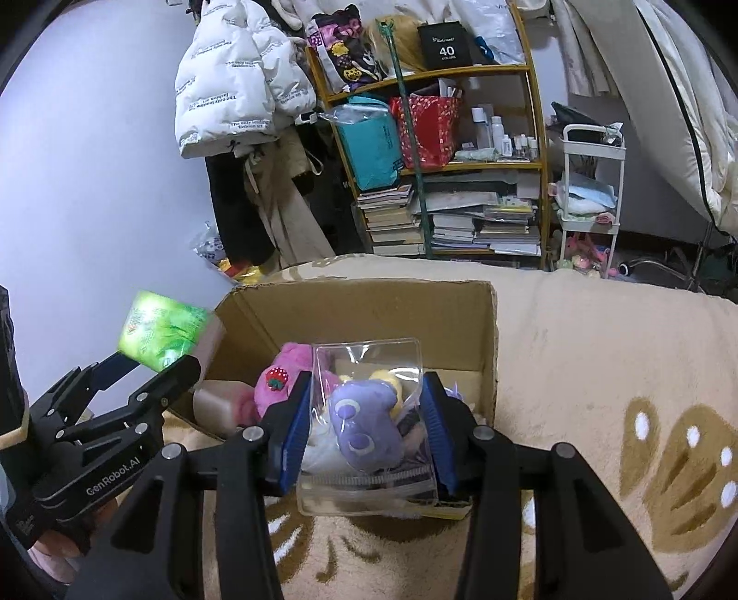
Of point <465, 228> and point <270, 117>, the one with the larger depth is point <465, 228>.
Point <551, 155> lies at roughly 67.8 cm from the camera.
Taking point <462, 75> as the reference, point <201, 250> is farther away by 34.8 cm.
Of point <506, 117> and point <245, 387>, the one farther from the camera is point <506, 117>.
